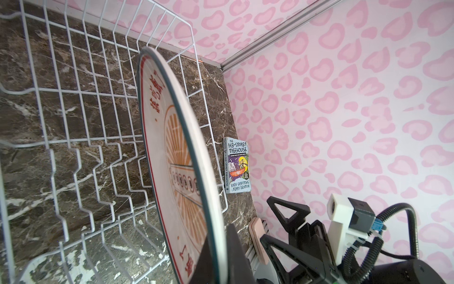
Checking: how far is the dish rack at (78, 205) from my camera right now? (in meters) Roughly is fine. 0.27 meters
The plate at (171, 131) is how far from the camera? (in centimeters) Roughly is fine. 14 centimeters
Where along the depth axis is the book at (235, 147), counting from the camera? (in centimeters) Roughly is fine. 64 centimeters
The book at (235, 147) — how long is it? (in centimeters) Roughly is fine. 20 centimeters
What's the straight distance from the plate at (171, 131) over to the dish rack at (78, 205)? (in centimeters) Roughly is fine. 26 centimeters
